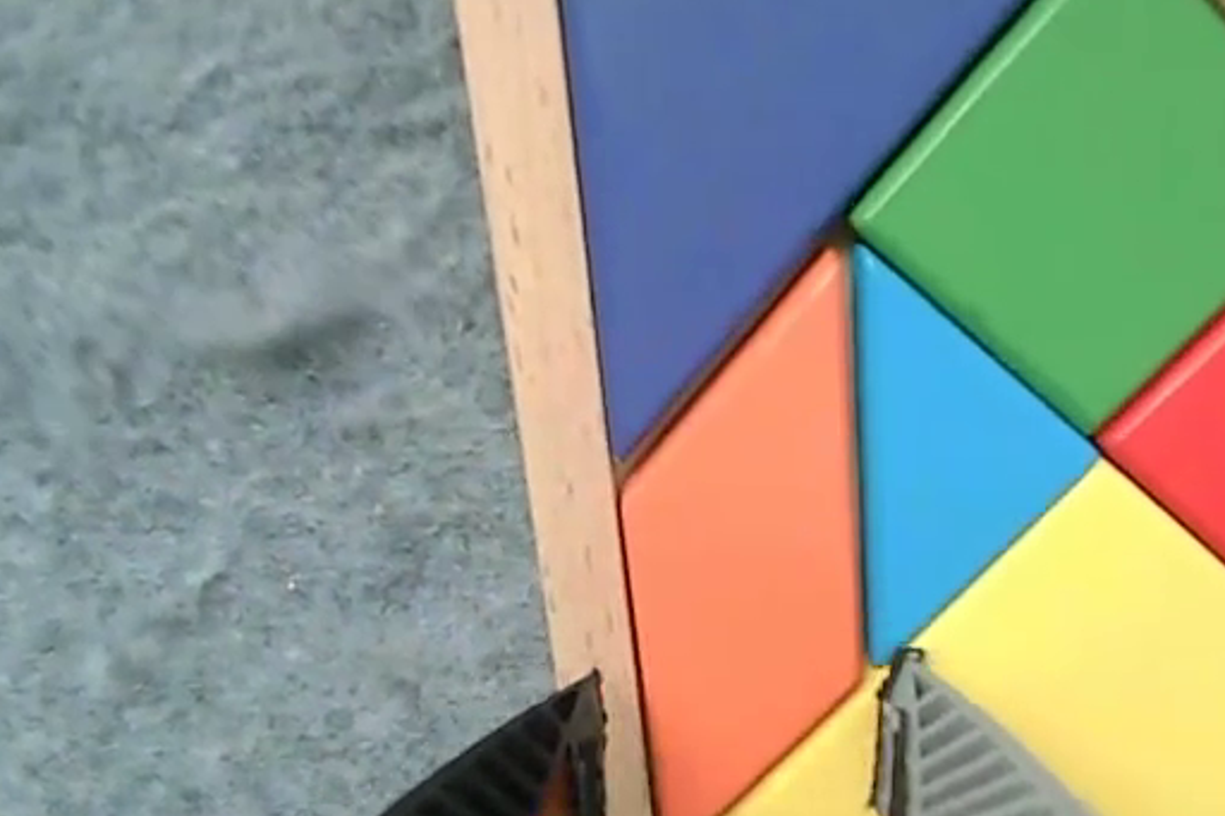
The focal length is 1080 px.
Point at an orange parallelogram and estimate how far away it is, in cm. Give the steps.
Location: (735, 553)
Opposite edges: (625, 557), (856, 545)
Apparent size = √((856 - 625)² + (557 - 545)²) = 231 px
True size ≈ 2.6 cm
Distance = focal length × true size / apparent size = 1080 × 2.6 / 231 = 12.2 cm
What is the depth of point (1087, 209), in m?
0.104
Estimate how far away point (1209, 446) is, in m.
0.112
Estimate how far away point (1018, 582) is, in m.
0.120
